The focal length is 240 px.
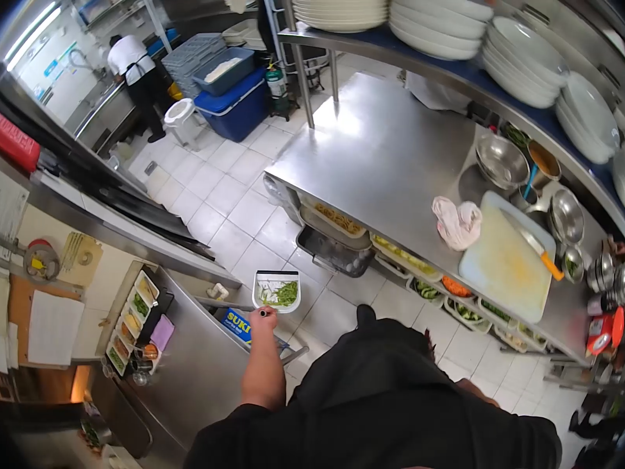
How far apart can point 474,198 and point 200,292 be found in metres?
1.391

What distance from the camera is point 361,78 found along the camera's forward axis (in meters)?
0.976

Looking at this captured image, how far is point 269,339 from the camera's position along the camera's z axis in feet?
1.947

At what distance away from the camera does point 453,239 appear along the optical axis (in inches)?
25.06

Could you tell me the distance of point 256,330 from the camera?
2.021 ft

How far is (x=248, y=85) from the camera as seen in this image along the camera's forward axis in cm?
177.7

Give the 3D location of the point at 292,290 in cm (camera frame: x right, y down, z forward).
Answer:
(-12.1, 33.4, 141.7)

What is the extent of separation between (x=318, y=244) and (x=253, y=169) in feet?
3.426

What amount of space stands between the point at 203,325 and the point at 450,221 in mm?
1091

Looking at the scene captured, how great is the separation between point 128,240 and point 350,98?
1.077m

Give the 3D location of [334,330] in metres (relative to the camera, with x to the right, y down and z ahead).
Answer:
(0.137, 0.609, 1.453)

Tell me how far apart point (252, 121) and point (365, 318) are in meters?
1.924

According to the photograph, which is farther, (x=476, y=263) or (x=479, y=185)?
(x=479, y=185)

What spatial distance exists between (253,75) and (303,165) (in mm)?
1621

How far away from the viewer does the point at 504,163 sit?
680 millimetres

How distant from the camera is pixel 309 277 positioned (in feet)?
5.350

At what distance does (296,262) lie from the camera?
165.7 cm

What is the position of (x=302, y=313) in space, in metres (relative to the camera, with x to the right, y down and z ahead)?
(-0.067, 0.519, 1.541)

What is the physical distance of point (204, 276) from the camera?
1.245 meters
